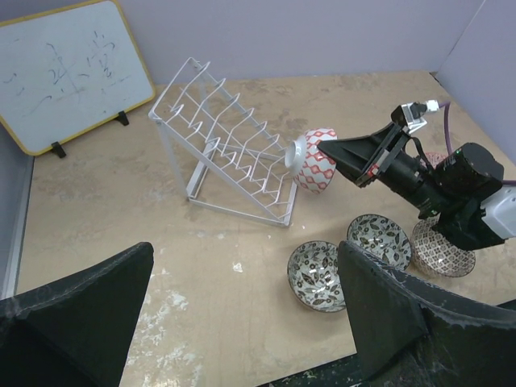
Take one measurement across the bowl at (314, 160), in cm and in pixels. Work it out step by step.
True span ≈ 9.6 cm
Edge pixels: (309, 189), (311, 130)
Apparent span = √((311 − 309)² + (189 − 130)²) = 59 px
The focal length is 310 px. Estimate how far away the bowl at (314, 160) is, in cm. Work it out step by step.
Depth = focal length × true span / apparent span = 310 × 9.6 / 59 = 50.4 cm
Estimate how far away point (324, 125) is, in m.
0.792
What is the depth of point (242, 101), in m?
0.807
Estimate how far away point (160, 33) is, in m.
0.710
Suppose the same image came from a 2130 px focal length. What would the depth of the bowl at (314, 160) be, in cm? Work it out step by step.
Depth = focal length × true span / apparent span = 2130 × 9.6 / 59 = 346.6 cm
